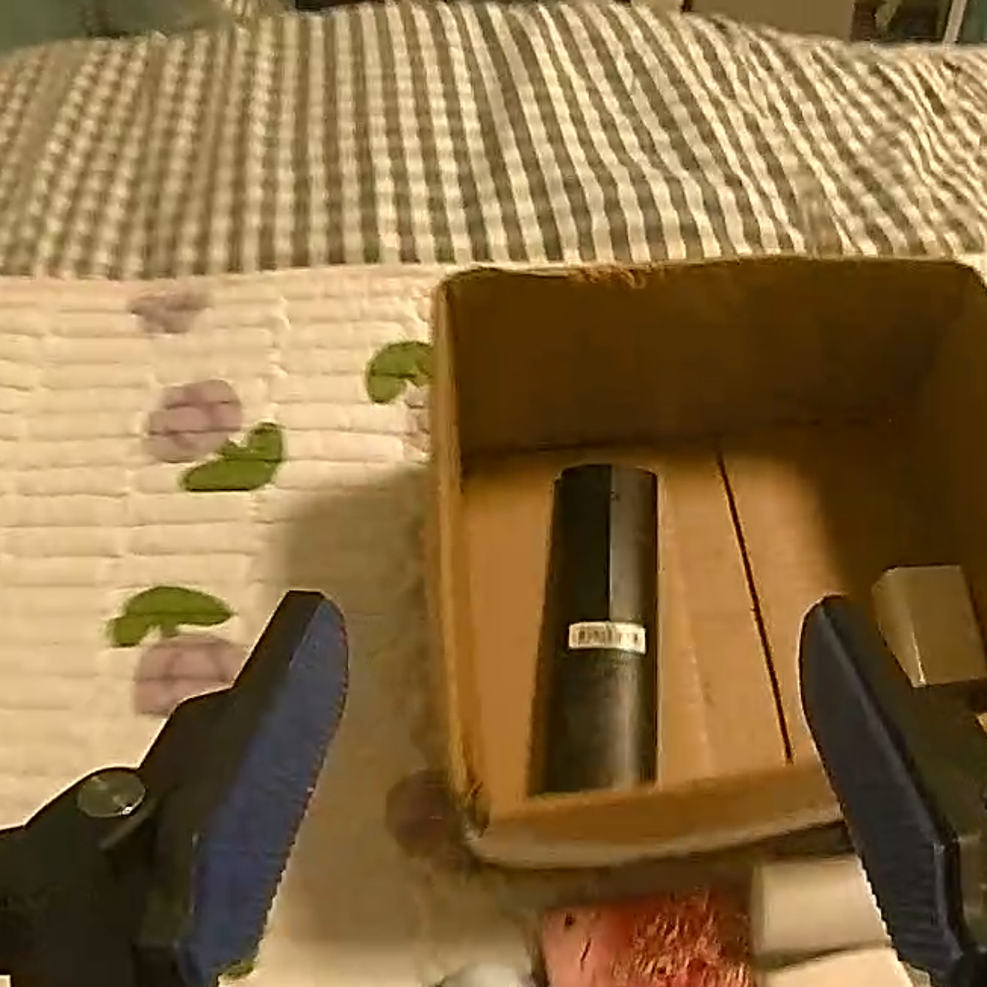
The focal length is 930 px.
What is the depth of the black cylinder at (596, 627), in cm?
35.2
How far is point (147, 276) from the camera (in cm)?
45.3
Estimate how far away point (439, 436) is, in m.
0.285
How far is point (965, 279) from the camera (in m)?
0.356
